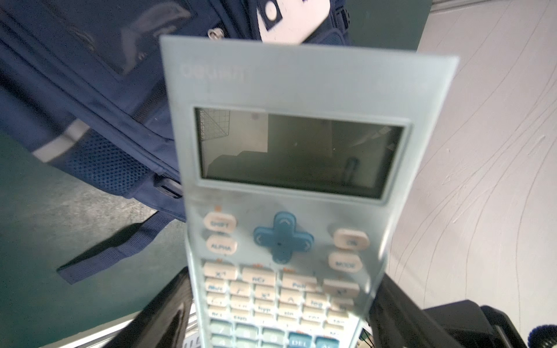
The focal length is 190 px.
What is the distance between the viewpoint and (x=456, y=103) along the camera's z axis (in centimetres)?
54.7

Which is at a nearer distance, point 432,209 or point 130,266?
point 130,266

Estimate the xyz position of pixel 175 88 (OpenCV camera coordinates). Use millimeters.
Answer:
(-30, -22, 57)

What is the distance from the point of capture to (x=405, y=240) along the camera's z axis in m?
0.64

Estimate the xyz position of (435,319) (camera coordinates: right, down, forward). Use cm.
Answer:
(14.3, 12.7, 17.5)

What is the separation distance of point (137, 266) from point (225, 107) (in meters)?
0.32

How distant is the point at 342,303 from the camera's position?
0.08m

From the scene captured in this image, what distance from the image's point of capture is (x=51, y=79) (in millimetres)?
136

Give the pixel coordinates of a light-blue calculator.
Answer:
[286, 157]

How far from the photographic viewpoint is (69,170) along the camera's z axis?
170mm

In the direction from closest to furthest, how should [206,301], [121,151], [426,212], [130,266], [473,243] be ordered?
[206,301], [121,151], [130,266], [473,243], [426,212]

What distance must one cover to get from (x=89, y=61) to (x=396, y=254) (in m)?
0.82

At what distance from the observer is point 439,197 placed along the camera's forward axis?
574 mm

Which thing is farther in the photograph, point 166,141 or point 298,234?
point 166,141

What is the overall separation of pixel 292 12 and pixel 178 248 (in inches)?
13.21

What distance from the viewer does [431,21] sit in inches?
23.19

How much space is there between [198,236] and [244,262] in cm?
2.0

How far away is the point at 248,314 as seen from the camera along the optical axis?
87 mm
